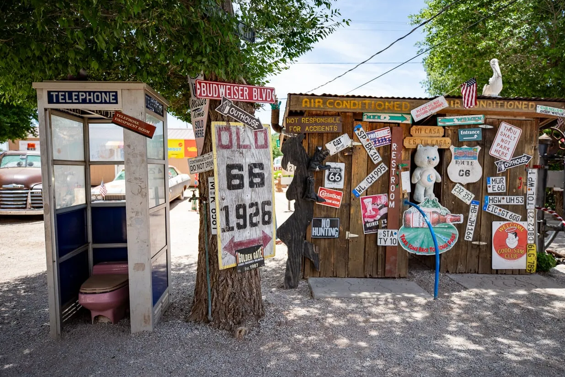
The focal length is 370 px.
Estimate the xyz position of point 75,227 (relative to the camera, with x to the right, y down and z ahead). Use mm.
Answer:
(-2395, 450, 4375)

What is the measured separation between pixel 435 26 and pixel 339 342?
10.7 meters

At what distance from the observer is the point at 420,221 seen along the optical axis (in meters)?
5.71

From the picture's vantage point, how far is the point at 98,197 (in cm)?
674

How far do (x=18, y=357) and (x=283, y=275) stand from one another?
3537 millimetres

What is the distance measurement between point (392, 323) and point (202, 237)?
237 centimetres

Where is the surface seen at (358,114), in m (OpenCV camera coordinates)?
(1.15, -1.11, 5.60)

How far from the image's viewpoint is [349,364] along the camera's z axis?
3.34 meters

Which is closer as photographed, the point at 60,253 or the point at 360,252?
the point at 60,253

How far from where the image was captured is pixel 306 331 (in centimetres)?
400

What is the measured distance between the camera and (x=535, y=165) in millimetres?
5864

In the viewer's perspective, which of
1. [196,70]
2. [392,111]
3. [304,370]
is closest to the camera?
[304,370]

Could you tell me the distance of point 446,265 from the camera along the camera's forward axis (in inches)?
236

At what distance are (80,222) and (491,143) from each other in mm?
5991

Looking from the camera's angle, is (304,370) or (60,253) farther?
(60,253)

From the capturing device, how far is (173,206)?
14582mm

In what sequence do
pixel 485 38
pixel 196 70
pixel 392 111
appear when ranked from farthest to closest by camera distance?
pixel 485 38
pixel 392 111
pixel 196 70

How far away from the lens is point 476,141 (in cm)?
582

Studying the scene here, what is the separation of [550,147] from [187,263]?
682cm

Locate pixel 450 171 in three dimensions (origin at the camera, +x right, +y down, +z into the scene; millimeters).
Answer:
(2650, -274, 5807)

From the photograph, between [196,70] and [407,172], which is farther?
[407,172]

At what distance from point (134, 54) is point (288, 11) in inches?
92.1

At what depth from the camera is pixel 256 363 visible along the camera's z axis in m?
3.38
